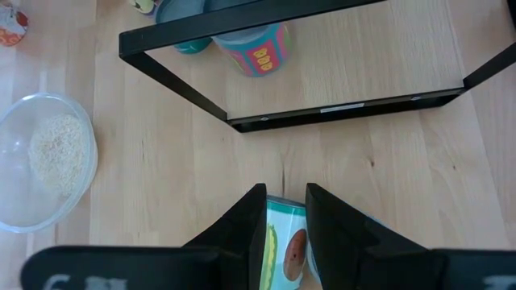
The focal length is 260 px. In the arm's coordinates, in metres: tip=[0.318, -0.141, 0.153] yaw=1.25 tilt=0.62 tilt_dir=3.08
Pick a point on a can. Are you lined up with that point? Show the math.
Can: pixel (285, 234)
Going straight down, the gripper lands at: (300, 205)
Gap right in the picture ≈ -0.010 m
Gap up in the picture ≈ -0.024 m
Picture right, in the arm's axes = (cos(yaw), sin(yaw)) = (cos(1.25), sin(1.25)) = (0.315, 0.949)
Picture up, in the arm's axes = (-sin(yaw), cos(yaw)) = (-0.949, 0.315)
Move = gap right · picture right + gap up · picture up = -0.010 · (0.315, 0.949) + (-0.024) · (-0.949, 0.315) = (0.020, -0.017) m
Target = tip + move = (0.318, -0.141) + (0.020, -0.017) = (0.338, -0.158) m
Distance to move = √(0.020² + (-0.017)²) = 0.026 m
Lined up (within 0.02 m)? 0.026 ≥ 0.02, so no
